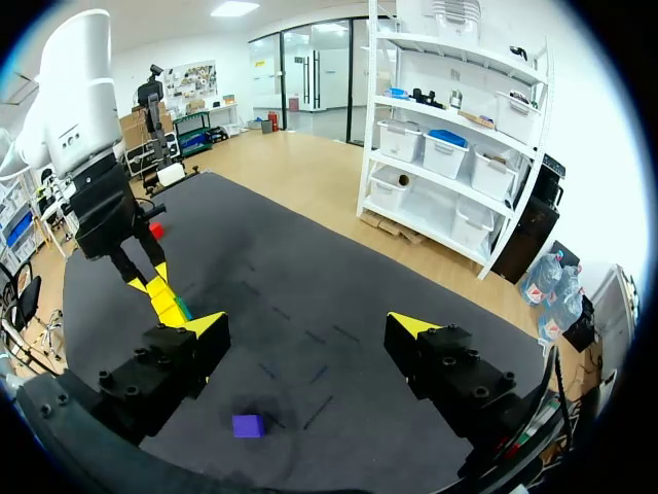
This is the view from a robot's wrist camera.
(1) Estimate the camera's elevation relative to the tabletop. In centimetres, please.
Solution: 30.0 centimetres
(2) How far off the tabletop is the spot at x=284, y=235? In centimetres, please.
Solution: 0.0 centimetres
